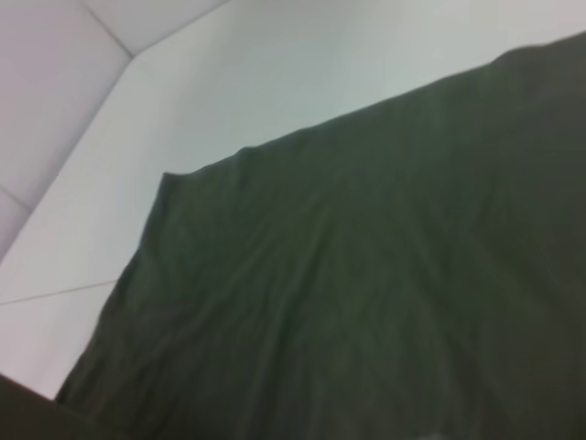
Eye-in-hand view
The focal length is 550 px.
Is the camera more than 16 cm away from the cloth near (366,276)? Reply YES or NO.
YES

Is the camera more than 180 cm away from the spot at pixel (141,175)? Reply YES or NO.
NO

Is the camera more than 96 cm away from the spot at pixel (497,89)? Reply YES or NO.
NO

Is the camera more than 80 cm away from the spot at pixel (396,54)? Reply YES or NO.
NO

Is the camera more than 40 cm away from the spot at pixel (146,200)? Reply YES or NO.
YES

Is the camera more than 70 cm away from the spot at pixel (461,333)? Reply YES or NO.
NO

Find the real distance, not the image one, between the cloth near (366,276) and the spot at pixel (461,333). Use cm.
9.1

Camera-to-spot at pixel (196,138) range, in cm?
72.8

